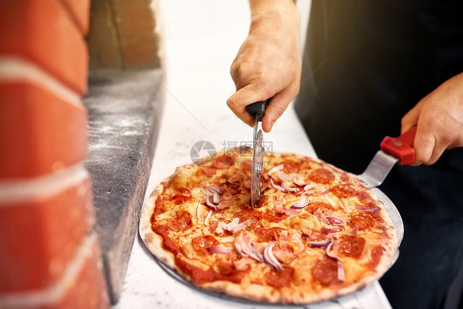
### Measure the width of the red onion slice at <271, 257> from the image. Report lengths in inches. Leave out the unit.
0.5

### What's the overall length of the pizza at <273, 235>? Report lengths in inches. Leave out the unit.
12.5

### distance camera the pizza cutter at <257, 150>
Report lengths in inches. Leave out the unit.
21.5

